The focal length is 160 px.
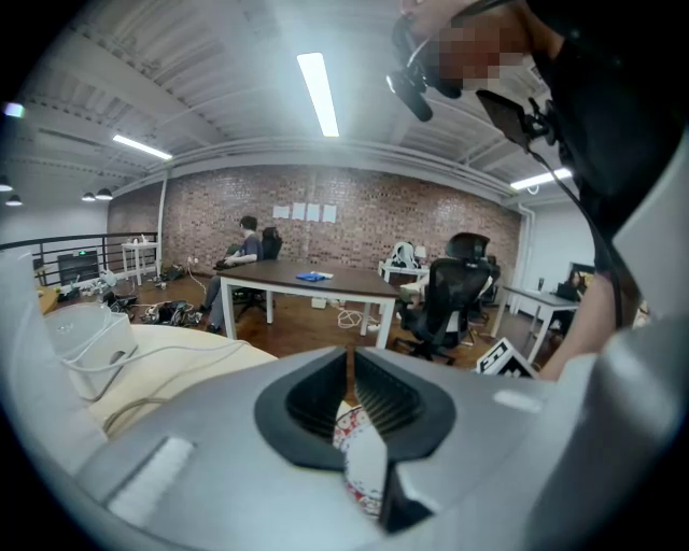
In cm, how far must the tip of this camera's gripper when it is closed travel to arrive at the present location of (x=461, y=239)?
103.8

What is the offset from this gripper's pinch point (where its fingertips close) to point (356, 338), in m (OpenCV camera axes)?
(0.106, 0.695, 1.535)

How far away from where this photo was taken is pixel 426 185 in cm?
262.4

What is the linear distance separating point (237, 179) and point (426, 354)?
12.810 feet

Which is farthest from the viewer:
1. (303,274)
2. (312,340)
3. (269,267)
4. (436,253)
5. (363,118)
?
(436,253)

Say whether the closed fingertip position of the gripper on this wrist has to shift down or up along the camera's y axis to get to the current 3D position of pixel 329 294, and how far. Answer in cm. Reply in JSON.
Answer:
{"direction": "down", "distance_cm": 9.4}

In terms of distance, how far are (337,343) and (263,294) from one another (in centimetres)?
119.5

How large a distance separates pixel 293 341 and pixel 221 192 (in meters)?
3.113

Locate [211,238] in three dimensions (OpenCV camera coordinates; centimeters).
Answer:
(-266.1, -59.0, 266.3)

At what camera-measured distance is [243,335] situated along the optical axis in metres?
1.365

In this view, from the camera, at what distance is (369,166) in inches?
99.01

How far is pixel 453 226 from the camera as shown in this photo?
8.975ft

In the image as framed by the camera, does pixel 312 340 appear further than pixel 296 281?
Yes

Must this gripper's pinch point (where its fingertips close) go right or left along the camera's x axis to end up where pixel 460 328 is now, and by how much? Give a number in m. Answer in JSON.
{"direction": "right", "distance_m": 0.814}

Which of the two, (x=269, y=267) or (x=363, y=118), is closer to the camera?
(x=269, y=267)

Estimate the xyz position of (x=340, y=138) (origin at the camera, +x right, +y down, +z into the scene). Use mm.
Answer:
(-78, -1876, 1984)

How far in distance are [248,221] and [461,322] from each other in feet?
7.526

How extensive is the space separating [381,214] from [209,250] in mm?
3396

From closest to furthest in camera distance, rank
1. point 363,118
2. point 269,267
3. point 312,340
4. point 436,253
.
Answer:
point 269,267, point 312,340, point 363,118, point 436,253

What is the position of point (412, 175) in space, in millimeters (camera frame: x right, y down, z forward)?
(1183, -1640, 2552)

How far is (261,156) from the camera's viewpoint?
2.431 meters

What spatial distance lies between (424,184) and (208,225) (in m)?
4.232

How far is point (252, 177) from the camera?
252.0 cm

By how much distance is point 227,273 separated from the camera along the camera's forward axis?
0.896 m

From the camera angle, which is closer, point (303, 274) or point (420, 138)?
point (303, 274)

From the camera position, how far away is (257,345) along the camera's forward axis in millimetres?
1268

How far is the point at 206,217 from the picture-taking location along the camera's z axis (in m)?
2.601
